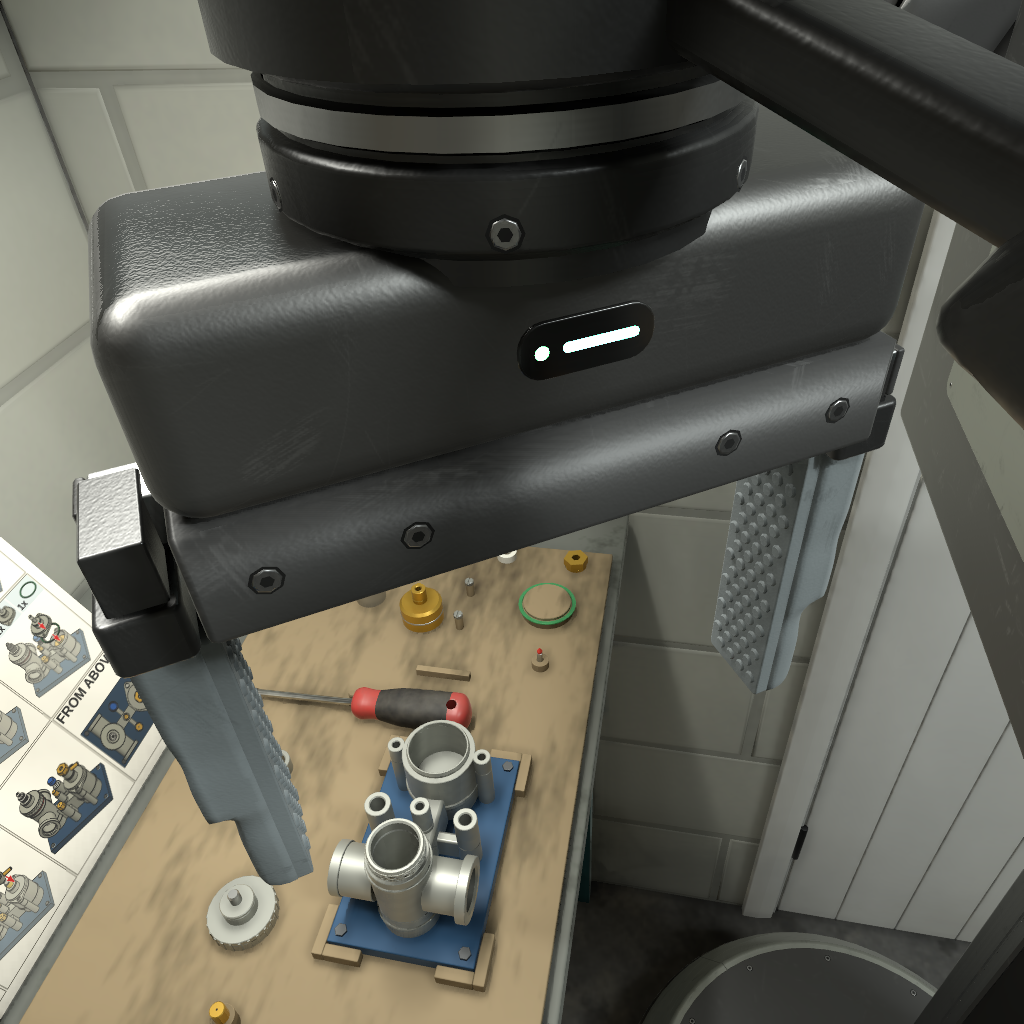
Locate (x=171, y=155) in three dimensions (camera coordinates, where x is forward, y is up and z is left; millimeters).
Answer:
(767, 336, 321)

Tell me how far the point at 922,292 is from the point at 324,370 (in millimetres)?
731

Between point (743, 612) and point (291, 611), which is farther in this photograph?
point (743, 612)

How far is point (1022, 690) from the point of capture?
1.134ft

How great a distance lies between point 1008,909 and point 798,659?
346 millimetres

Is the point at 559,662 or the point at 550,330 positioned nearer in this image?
the point at 550,330

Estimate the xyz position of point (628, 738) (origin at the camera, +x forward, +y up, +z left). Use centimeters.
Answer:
(120.6, -33.6, -17.3)

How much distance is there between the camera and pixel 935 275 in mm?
685

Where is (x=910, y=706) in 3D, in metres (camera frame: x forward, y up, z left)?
(1.046, -0.250, -0.513)

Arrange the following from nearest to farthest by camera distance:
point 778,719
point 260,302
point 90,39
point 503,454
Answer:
point 260,302 < point 503,454 < point 90,39 < point 778,719

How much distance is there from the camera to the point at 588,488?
120 mm

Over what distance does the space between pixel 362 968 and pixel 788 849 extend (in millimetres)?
941

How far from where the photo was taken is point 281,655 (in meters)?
0.771

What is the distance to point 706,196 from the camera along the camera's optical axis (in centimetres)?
9.1

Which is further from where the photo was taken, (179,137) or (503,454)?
(179,137)

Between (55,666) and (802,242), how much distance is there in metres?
0.694

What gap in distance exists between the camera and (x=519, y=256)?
0.288 ft

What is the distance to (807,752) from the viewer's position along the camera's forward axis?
1.121 meters

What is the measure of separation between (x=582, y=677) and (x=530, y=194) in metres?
0.677

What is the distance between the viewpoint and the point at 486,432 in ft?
0.347

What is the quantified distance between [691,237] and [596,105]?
0.025 meters

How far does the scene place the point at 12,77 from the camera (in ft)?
2.396

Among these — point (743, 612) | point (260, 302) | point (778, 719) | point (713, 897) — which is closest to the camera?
point (260, 302)
